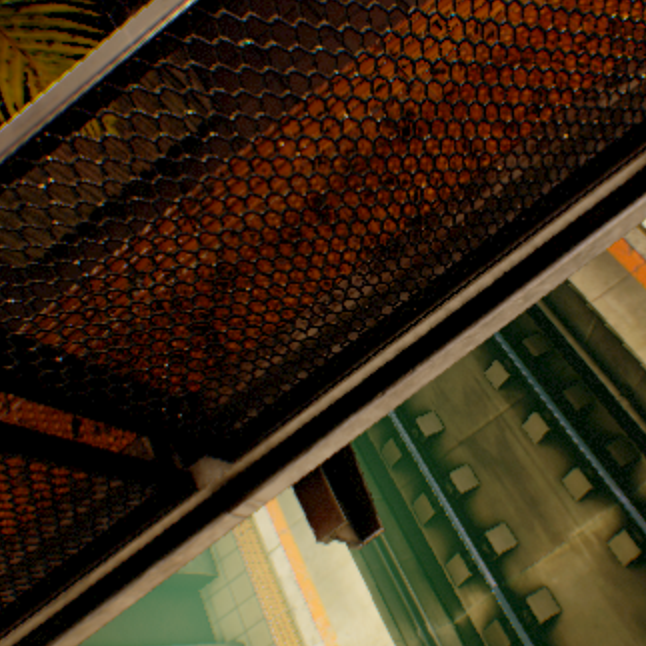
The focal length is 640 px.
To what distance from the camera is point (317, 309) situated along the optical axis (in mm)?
2171

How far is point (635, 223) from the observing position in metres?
1.96

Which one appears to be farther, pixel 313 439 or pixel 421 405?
pixel 421 405

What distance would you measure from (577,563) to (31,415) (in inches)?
296

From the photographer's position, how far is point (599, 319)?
8348 mm

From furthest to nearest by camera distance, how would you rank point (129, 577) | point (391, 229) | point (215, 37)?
point (215, 37)
point (129, 577)
point (391, 229)

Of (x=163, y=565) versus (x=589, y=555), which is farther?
(x=589, y=555)

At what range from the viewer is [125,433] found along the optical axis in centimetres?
237

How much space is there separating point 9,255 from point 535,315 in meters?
8.42

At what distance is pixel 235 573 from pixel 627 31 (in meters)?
8.72

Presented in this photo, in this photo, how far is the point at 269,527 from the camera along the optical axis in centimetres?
917

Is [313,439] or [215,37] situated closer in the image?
[313,439]

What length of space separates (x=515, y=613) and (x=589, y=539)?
4.49ft

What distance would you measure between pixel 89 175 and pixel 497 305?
1.67 m

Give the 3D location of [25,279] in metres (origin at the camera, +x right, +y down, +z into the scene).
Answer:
(-1.27, -0.19, 3.04)

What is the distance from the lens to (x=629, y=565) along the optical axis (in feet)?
25.2

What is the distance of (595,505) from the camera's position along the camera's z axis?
8.16 metres

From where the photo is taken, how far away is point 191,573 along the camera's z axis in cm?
882

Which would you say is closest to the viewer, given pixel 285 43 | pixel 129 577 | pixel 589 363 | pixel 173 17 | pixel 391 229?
pixel 173 17

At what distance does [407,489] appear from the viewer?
9.63m

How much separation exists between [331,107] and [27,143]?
5.14 ft

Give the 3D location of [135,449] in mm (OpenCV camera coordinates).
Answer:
(-624, 435, 2333)

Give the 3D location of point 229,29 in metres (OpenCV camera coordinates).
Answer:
(-0.41, -1.35, 3.06)
